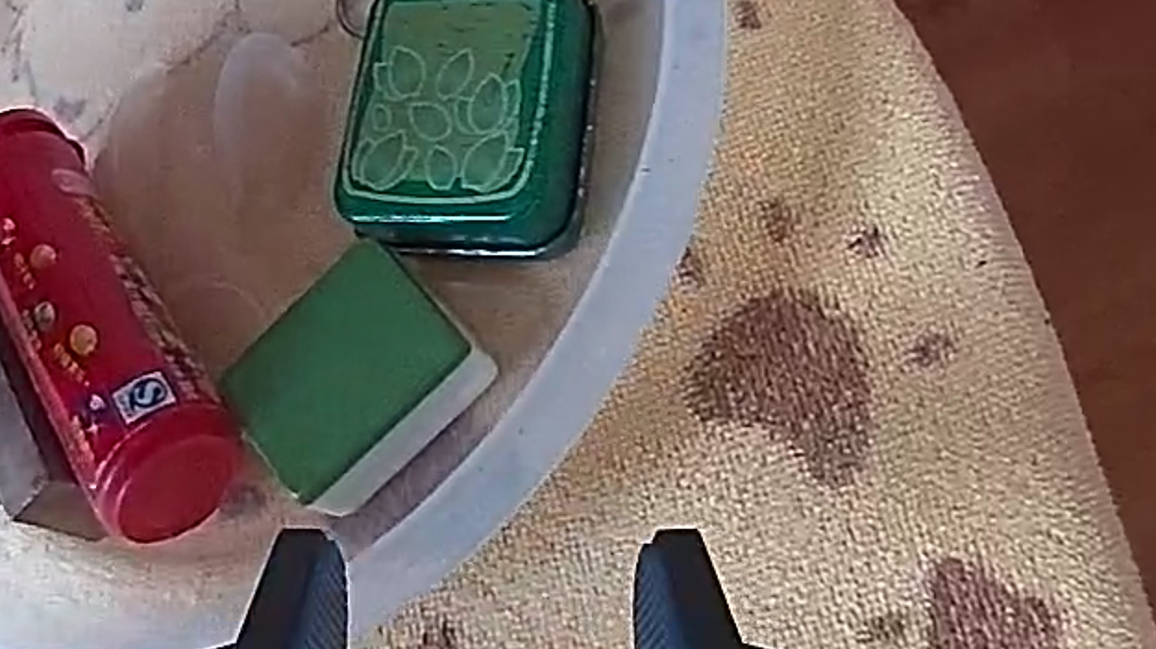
With the camera turning rightward, would whatever is at the centre of the current view leave the shot earlier or later than the red tube? Answer: later
After rotating this photo by 180 degrees, is the red tube to the left or right of the green block at [354, 372]? Answer: right
